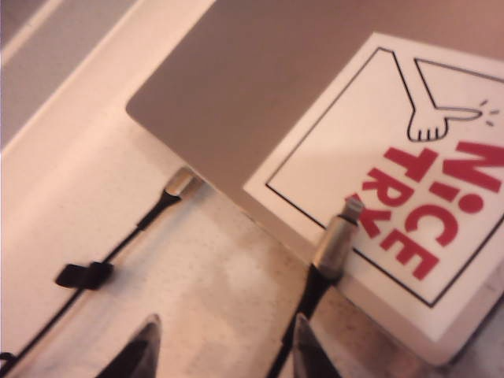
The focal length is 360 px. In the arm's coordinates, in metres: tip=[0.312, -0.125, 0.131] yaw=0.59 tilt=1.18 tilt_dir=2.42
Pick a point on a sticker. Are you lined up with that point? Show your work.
Sticker: pixel (403, 135)
Spot straight below the gripper: (273, 351)
Offset right in the picture ≈ 0.054 m
Offset up in the picture ≈ 0.068 m
Picture right, in the arm's axes = (cos(yaw), sin(yaw)) = (cos(0.59), sin(0.59)) = (0.831, 0.556)
Picture up, in the arm's axes = (-sin(yaw), cos(yaw)) = (-0.556, 0.831)
Move = offset right · picture right + offset up · picture up = 0.054 · (0.831, 0.556) + 0.068 · (-0.556, 0.831) = (0.007, 0.087) m
Goal = tip + move = (0.312, -0.125) + (0.007, 0.087) = (0.319, -0.038) m
Distance to move = √(0.007² + 0.087²) = 0.087 m
Lined up (within 0.02 m)? 0.087 ≥ 0.02, so no
